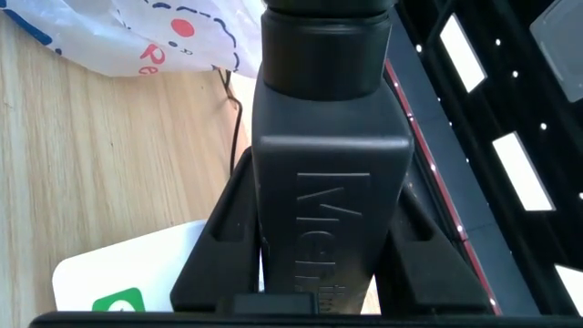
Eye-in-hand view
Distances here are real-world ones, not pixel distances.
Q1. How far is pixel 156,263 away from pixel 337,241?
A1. 0.065m.

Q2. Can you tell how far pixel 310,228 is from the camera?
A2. 0.072m.

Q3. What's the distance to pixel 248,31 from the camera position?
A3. 0.166m.

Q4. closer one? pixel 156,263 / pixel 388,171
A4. Pixel 388,171.

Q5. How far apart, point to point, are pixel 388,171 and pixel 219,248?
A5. 0.044m.

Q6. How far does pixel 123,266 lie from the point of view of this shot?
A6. 0.102m.

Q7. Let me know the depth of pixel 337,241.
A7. 0.076m.

